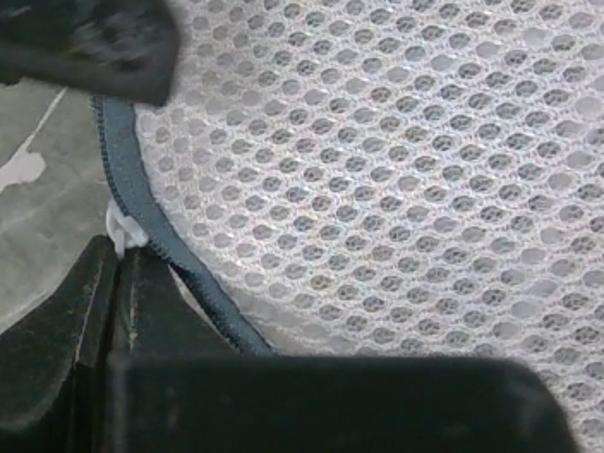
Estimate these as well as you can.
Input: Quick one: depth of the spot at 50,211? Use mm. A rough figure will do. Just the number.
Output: 252
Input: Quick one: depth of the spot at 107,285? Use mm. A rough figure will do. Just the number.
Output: 111
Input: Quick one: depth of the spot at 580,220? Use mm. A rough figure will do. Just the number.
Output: 160
